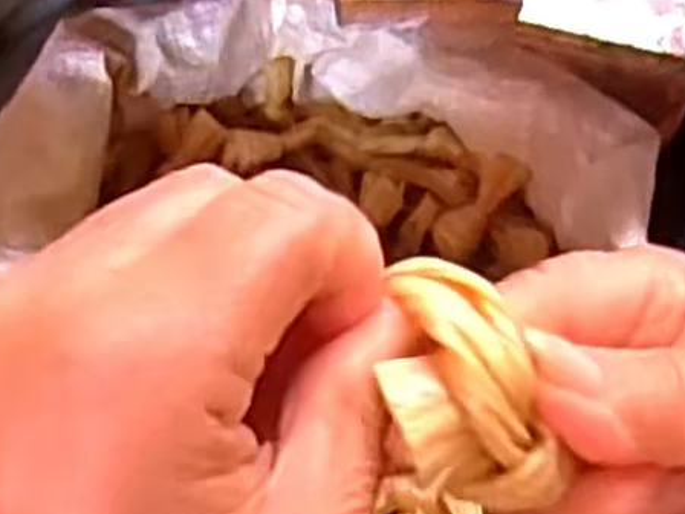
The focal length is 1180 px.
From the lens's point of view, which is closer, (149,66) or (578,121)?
(578,121)

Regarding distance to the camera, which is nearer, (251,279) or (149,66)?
(251,279)

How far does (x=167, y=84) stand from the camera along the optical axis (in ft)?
1.710

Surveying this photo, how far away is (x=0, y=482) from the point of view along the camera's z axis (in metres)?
0.168

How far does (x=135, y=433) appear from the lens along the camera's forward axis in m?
0.164

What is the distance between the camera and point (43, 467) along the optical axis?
0.165 meters

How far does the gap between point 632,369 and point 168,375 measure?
0.089 metres

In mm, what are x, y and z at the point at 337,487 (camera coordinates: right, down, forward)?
(-1, 36, 194)

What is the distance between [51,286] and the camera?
0.171 m

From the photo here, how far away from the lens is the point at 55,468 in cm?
16.4

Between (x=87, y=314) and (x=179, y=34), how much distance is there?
0.370 metres

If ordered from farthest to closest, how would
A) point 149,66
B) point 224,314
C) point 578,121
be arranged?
point 149,66, point 578,121, point 224,314

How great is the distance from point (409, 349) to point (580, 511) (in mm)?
44

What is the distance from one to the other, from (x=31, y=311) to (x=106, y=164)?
1.198 ft

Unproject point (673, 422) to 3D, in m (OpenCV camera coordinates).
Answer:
(0.058, 0.029, 0.211)

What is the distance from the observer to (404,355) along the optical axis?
0.674ft

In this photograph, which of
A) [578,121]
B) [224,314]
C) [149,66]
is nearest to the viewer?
[224,314]

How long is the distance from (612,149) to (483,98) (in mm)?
60

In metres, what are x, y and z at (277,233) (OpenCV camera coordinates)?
(-0.010, -0.004, 0.181)

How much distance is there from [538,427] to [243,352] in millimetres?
62

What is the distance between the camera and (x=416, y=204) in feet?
1.755

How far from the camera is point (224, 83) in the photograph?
1.753 ft
